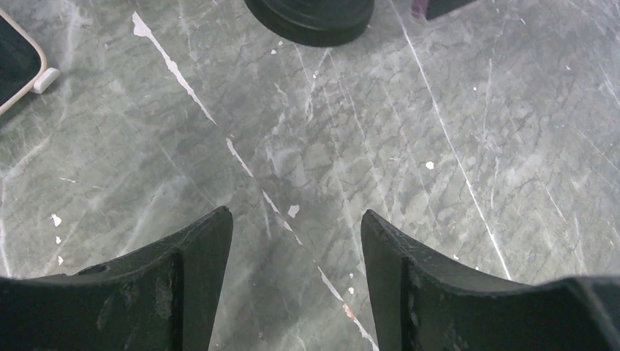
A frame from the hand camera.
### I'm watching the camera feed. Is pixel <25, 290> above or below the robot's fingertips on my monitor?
Pixel <25, 290> appears below the robot's fingertips in the image.

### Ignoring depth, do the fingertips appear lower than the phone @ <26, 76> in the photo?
Yes.

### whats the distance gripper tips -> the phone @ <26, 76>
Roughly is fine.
Something like 163 mm.

